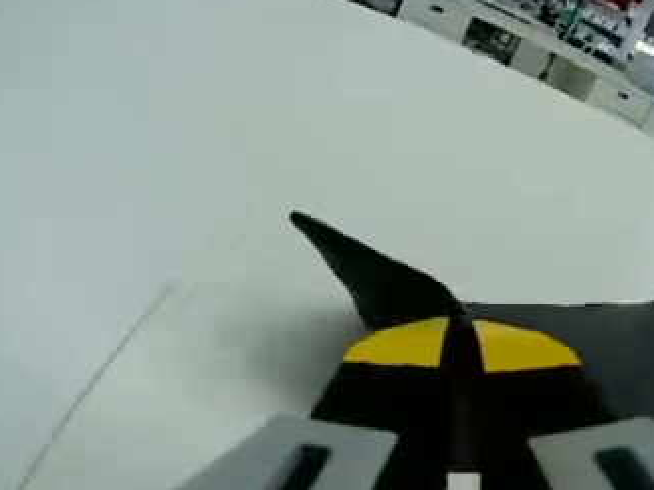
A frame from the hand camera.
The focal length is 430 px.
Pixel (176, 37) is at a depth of 43.4 centimetres.
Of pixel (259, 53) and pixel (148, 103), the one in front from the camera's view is pixel (148, 103).
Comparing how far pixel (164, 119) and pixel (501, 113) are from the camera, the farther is pixel (501, 113).
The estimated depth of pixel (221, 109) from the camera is 33.8 centimetres.
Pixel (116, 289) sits 18.7 centimetres from the camera.
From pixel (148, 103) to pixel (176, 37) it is 17.6 centimetres.
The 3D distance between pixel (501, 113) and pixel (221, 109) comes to 41.6 centimetres.
